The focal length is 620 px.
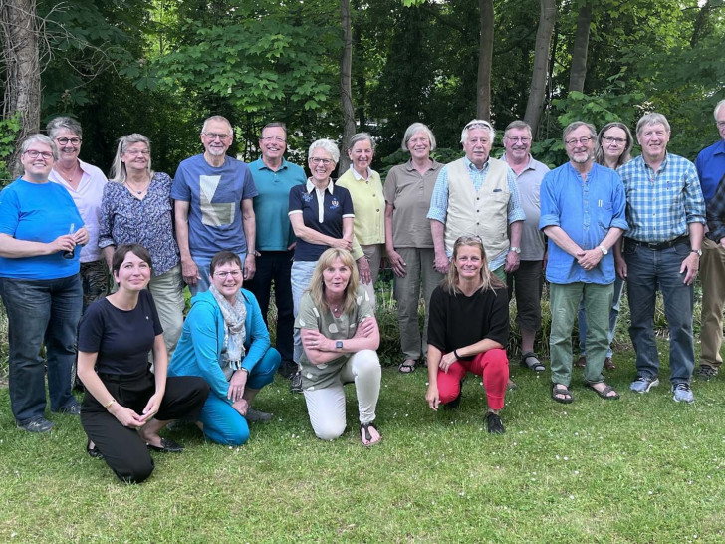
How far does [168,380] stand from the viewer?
12.4 ft

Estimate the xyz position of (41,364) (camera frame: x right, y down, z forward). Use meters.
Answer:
(-2.12, 0.61, 4.07)

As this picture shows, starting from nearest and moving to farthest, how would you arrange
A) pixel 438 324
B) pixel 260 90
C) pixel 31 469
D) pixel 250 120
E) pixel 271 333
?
pixel 31 469
pixel 438 324
pixel 271 333
pixel 260 90
pixel 250 120

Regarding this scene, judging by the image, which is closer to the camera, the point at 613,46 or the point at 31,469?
the point at 31,469

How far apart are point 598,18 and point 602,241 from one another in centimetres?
1006

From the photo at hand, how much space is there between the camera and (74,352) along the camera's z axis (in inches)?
174

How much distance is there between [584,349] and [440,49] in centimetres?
1153

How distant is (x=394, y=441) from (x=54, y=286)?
2.44 m

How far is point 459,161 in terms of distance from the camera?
492 centimetres

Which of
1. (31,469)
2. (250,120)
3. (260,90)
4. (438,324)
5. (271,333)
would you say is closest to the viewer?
(31,469)

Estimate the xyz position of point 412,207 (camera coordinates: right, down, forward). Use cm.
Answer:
(42, -54, 517)

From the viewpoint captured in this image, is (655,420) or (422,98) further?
(422,98)

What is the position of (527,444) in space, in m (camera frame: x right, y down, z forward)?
(1.00, 1.05, 3.75)

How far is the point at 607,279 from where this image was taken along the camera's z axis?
4.50 metres

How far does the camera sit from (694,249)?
176 inches

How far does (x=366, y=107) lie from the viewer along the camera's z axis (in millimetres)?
16109

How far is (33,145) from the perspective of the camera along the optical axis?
12.8ft

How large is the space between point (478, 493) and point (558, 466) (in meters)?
0.59

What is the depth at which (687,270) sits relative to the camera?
14.7ft

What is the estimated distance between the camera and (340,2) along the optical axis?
988cm

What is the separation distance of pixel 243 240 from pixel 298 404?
1.31m

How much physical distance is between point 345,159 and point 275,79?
1903 mm

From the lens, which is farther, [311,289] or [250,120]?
[250,120]
